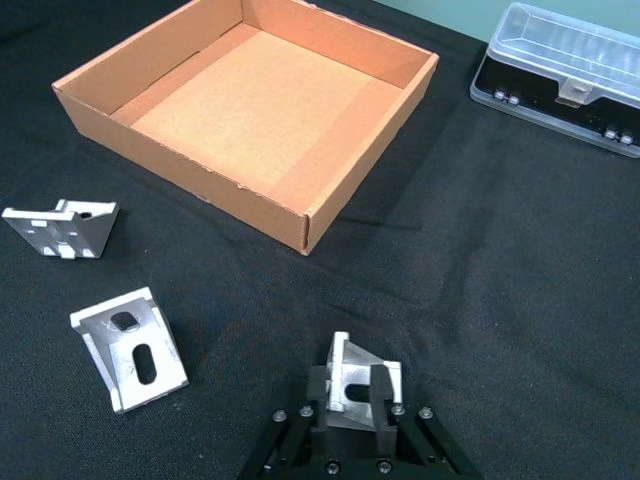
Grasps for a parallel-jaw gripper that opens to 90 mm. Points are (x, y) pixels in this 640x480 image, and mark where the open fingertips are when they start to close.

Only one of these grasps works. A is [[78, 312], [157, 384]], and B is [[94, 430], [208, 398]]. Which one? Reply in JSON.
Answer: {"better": "A", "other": "slips"}

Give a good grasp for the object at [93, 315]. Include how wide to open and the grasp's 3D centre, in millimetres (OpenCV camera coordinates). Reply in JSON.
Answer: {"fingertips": [[77, 379], [195, 331]], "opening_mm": 58, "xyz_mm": [-90, 57, 196]}

